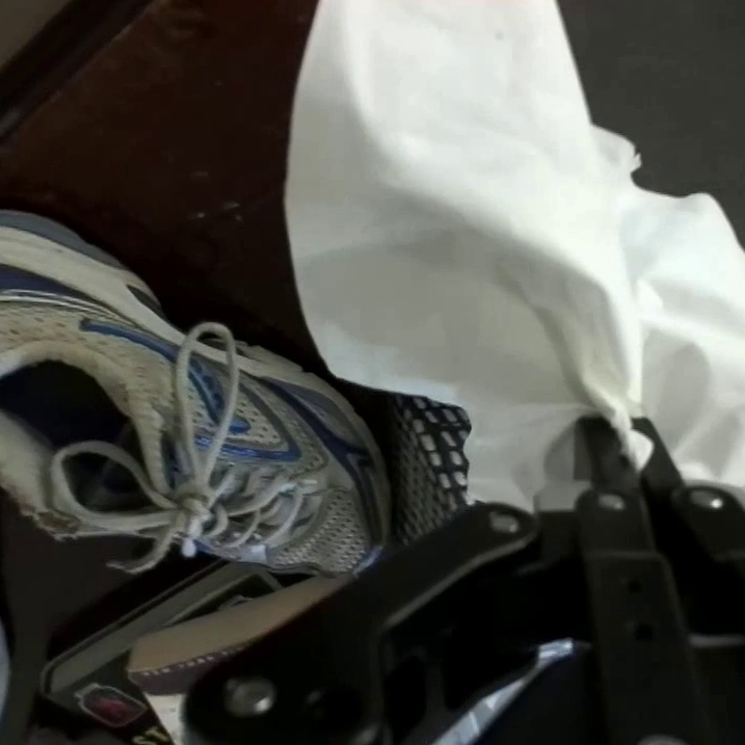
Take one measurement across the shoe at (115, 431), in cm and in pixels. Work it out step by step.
True size ≈ 10.0 cm
Endpoints: (55, 534), (176, 329)
Apparent size = √((176 − 55)² + (534 − 329)²) = 238 px
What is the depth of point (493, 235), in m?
0.15
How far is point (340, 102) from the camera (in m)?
0.15
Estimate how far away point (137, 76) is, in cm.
32.5
